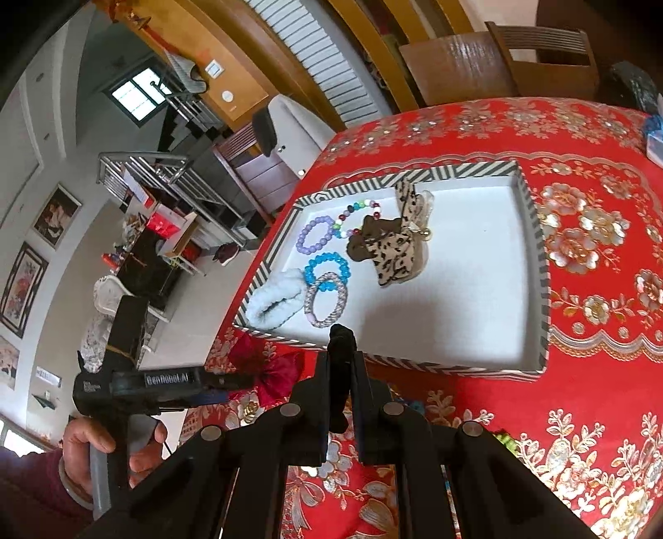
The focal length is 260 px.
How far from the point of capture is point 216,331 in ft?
5.926

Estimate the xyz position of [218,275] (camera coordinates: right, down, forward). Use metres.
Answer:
(-1.101, -0.179, 2.268)

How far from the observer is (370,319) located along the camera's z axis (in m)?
0.249

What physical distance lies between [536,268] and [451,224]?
11.0 cm

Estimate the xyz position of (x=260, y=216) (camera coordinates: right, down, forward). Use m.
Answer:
(-0.685, -0.719, 2.230)

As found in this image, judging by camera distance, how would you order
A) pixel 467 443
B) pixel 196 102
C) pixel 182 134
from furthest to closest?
pixel 182 134
pixel 196 102
pixel 467 443

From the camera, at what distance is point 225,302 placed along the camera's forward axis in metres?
1.935

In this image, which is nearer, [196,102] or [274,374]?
[274,374]

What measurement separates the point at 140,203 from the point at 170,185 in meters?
1.426

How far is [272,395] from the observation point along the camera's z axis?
0.256 metres

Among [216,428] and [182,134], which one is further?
[182,134]

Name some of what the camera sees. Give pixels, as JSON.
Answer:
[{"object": "red tablecloth", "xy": [589, 415]}]

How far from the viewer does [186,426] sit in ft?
1.035

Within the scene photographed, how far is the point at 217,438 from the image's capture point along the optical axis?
6.5 cm

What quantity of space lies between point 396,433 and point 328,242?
0.297 m

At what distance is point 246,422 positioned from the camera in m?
0.263

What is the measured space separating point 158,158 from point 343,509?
2522 mm

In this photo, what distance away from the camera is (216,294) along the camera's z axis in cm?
210.3
